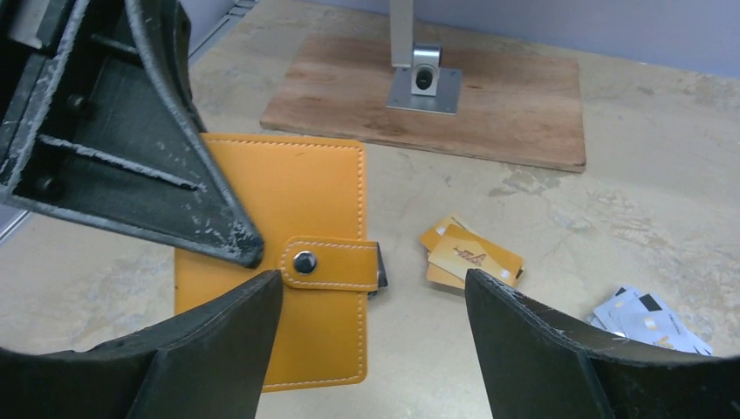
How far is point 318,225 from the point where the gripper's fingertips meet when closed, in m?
0.033

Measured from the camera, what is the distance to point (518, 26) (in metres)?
0.623

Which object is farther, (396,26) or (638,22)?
(638,22)

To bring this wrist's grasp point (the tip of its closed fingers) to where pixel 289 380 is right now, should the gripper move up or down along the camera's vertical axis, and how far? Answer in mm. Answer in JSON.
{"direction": "down", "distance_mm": 41}

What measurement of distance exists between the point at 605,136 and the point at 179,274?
543mm

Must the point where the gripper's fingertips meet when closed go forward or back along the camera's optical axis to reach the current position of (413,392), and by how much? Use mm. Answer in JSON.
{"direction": "forward", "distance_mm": 200}

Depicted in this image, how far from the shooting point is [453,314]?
0.386 metres

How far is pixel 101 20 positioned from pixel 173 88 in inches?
1.19

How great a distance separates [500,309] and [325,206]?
3.26 inches

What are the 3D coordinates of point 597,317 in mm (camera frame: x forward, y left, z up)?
(357, -210, -98)

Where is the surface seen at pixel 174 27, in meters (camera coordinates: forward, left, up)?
(0.160, 0.087, 0.080)

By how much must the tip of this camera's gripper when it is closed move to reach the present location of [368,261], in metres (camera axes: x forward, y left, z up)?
(0.011, 0.002, 0.007)

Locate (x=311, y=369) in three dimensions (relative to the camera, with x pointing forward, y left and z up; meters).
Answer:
(0.155, 0.027, -0.064)

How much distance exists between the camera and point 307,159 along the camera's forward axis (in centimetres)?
15.8

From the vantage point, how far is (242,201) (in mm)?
153

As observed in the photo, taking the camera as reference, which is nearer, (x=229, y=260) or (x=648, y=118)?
(x=229, y=260)

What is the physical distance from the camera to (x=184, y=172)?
0.467 ft

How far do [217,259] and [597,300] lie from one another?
0.381 m

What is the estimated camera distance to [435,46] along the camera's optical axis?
0.496 meters

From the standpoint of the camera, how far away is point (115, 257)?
0.441m

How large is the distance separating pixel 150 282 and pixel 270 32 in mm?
485

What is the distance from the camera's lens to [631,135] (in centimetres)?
50.7

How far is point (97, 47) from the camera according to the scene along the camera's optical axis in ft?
0.432

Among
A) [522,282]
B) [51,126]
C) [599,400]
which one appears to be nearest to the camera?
[599,400]

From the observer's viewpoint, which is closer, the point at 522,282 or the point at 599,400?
the point at 599,400

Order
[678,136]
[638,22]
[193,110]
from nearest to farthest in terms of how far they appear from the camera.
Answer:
[193,110] → [678,136] → [638,22]

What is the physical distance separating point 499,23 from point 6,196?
68.2cm
